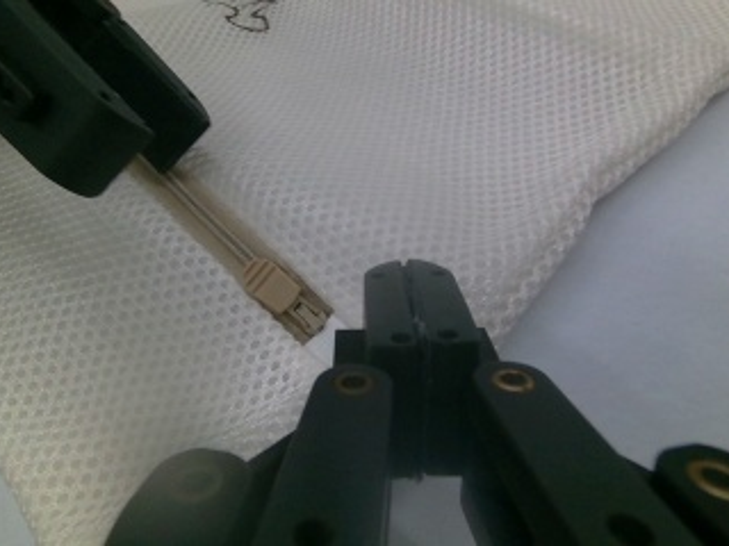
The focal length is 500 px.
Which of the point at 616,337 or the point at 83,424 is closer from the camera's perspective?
the point at 83,424

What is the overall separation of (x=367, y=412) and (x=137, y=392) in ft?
0.234

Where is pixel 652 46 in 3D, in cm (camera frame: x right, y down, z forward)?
(11.1, -8.8, 19.0)

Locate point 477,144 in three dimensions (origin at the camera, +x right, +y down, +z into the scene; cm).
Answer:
(4.1, -4.6, 17.8)

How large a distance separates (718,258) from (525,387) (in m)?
0.120

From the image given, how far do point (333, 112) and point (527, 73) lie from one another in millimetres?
78

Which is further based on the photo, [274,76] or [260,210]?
[274,76]

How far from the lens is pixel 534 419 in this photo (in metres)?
0.061

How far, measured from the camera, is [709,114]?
7.18 inches

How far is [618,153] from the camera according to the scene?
0.532 feet

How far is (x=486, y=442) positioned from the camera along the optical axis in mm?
65

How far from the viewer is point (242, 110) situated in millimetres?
199

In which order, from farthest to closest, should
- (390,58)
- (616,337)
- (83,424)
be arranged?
1. (390,58)
2. (616,337)
3. (83,424)

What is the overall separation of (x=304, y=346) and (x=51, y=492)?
0.189 ft

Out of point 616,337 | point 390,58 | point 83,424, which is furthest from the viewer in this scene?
point 390,58

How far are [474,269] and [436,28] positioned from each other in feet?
0.450

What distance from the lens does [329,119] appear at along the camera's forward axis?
19.3 cm

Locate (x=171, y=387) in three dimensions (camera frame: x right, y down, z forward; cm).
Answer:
(-4.3, 2.6, 11.0)

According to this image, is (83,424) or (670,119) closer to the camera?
(83,424)

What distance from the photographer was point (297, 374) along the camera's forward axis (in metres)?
0.108

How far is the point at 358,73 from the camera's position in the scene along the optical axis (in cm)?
21.2

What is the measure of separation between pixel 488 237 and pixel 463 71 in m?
0.091

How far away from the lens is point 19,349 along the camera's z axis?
135mm
